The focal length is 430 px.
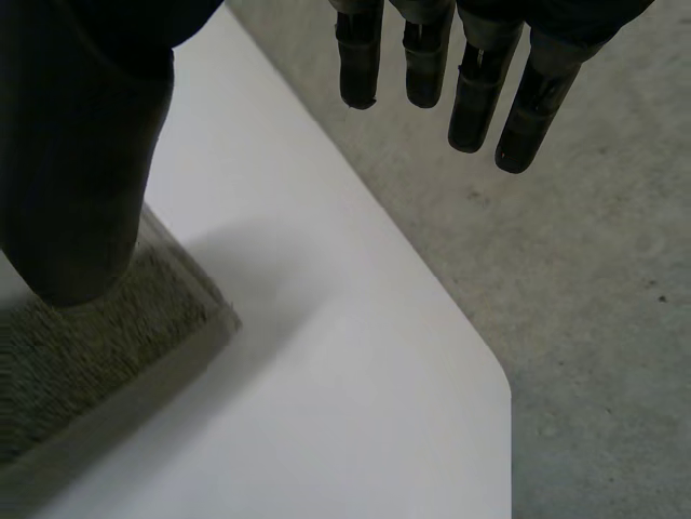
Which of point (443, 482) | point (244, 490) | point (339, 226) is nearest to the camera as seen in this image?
point (244, 490)

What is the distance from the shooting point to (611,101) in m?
0.458

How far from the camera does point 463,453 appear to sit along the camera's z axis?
0.394m

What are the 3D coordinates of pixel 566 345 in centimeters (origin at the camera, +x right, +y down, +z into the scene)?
(29.7, 11.8, 56.0)

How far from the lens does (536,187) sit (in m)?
0.512

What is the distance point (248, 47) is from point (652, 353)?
0.643 metres

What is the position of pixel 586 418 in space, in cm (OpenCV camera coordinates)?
(33.8, 22.5, 58.2)

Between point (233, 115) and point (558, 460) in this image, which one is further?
point (558, 460)

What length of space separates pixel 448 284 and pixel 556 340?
15.8cm

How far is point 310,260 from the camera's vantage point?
16.17 inches

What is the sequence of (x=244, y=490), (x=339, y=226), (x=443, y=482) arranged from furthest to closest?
(x=339, y=226) > (x=443, y=482) > (x=244, y=490)

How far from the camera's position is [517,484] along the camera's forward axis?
0.659m

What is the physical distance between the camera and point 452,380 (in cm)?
46.1

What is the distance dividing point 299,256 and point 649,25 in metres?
0.423

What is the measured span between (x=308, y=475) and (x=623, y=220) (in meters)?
0.452

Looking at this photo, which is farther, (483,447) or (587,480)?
(587,480)

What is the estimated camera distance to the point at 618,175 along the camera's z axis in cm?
47.8

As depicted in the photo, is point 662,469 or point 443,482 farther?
point 662,469

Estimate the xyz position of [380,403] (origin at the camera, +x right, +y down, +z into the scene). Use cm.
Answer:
(3.2, 12.2, 35.0)

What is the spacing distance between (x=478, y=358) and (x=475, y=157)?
255 millimetres

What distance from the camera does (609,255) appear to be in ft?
1.664

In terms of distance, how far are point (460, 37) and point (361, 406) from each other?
1.371 feet

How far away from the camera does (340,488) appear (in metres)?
0.273
